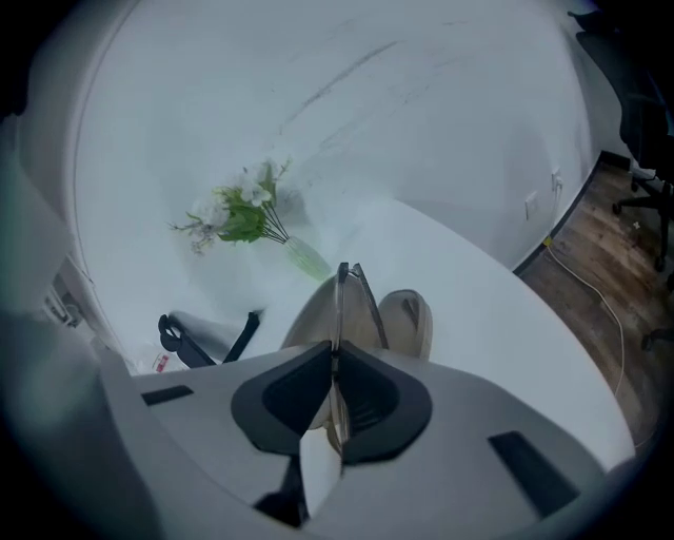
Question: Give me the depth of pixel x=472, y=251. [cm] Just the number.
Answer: 16.0

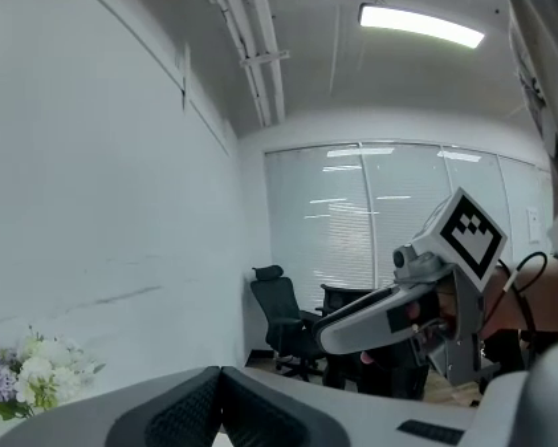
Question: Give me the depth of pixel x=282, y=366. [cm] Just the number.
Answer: 165.0

